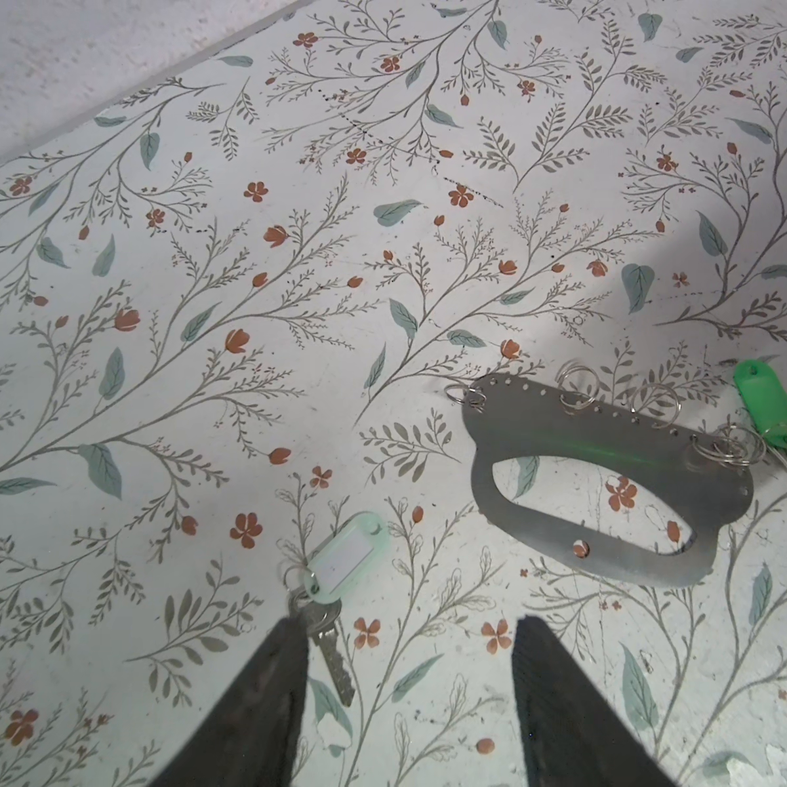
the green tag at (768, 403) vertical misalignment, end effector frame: down 0.9 inches
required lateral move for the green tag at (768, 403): right
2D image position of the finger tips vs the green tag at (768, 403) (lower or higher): lower
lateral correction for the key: left
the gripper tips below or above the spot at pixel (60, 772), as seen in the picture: above
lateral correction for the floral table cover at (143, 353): left 6.2 inches
